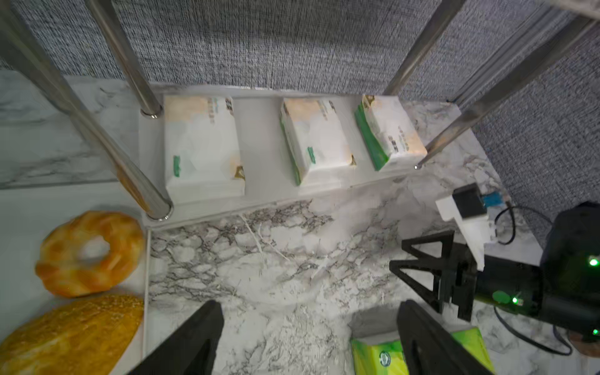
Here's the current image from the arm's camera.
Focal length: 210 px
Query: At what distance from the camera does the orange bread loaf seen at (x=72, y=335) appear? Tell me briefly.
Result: 21.5 centimetres or so.
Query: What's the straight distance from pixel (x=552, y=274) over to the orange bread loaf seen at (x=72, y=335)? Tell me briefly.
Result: Estimated: 48.6 centimetres.
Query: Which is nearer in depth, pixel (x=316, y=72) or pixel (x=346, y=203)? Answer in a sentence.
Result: Pixel (x=346, y=203) is closest.
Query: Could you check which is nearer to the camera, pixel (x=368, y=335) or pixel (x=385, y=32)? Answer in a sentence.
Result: Pixel (x=368, y=335) is in front.
